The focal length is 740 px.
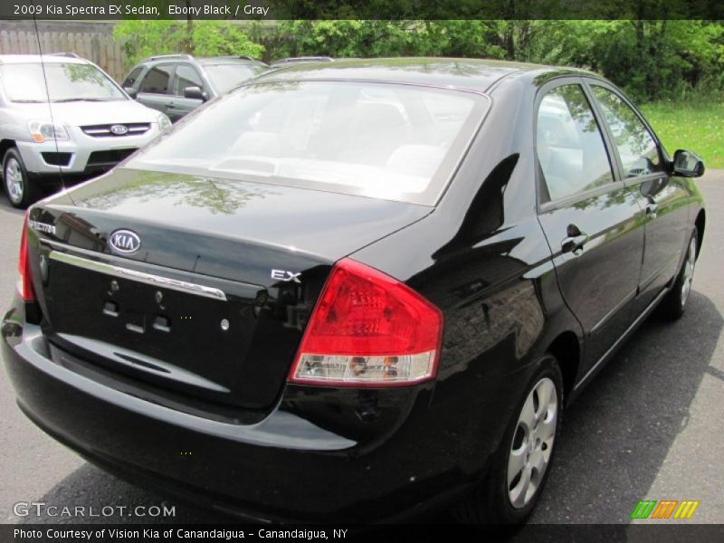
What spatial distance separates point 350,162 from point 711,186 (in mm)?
9445

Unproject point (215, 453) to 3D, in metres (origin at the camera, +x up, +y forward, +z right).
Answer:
(-0.50, 2.04, -0.40)

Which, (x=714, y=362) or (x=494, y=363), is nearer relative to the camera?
(x=494, y=363)

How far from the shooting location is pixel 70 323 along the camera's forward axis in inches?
96.7

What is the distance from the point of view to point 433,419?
6.82 feet

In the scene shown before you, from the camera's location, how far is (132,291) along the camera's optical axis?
2.24 m

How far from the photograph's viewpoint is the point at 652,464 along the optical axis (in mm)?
3193

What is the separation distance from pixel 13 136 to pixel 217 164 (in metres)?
6.71

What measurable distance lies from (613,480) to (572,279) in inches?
35.5

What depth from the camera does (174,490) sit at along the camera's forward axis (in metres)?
2.15

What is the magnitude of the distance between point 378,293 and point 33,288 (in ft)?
4.44

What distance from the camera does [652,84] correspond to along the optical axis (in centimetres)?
2317

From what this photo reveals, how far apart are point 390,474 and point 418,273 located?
562mm

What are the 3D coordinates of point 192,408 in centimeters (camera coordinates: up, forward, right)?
(-40, 214, -49)

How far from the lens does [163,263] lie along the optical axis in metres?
2.17

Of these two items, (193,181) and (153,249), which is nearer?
(153,249)

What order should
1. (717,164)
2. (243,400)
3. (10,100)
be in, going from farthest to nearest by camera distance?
1. (717,164)
2. (10,100)
3. (243,400)

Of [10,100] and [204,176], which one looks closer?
[204,176]

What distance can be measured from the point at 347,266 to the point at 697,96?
23.3 metres

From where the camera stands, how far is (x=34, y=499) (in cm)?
283

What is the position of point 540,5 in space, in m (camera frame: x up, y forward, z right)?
(8.37, 23.27, 5.63)

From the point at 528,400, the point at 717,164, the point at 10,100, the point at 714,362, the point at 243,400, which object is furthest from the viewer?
the point at 717,164

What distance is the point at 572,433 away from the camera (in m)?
3.46
